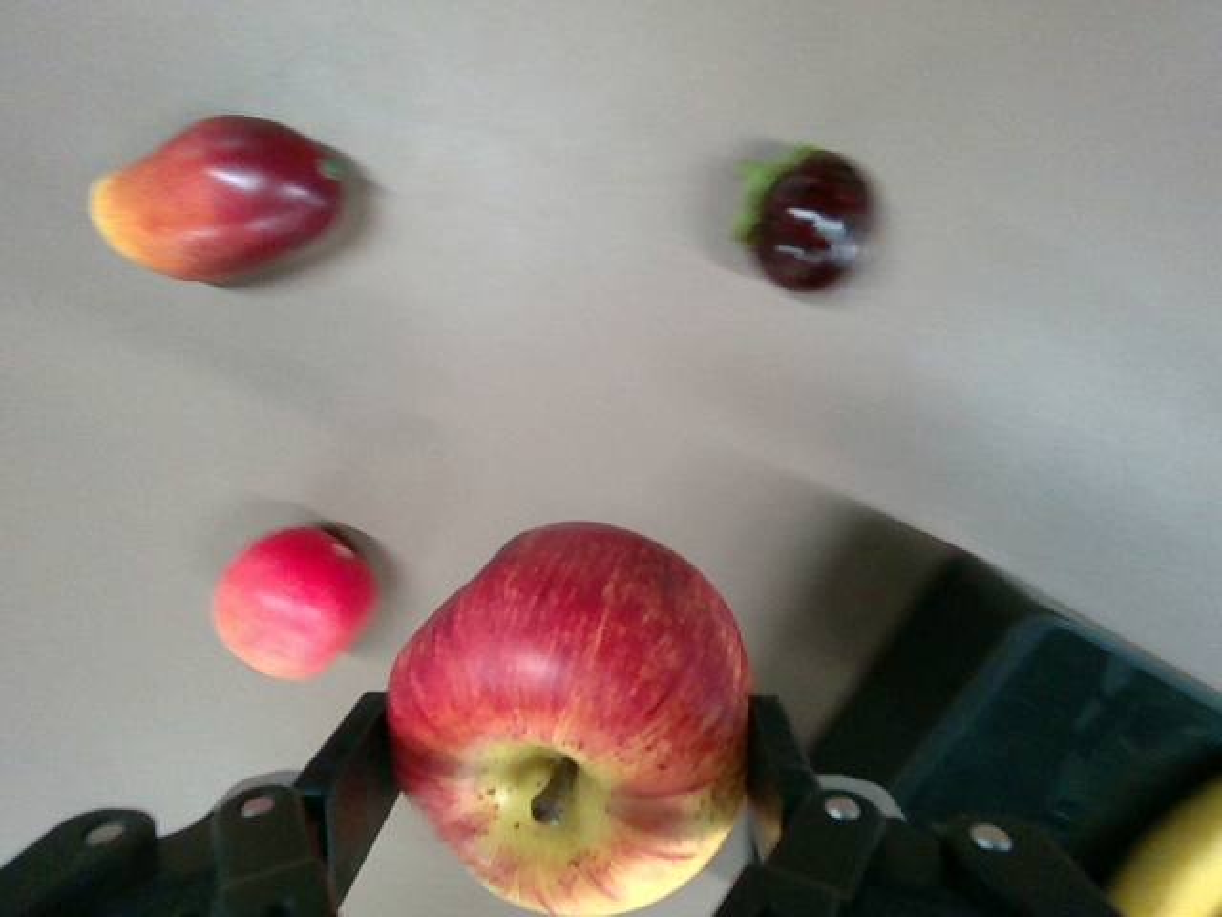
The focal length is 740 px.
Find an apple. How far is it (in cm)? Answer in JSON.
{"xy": [566, 702], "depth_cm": 12.0}
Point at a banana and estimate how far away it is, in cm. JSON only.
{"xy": [1169, 877], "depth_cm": 40.6}
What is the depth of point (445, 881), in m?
0.488
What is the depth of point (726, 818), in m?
0.130
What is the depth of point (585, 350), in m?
0.390
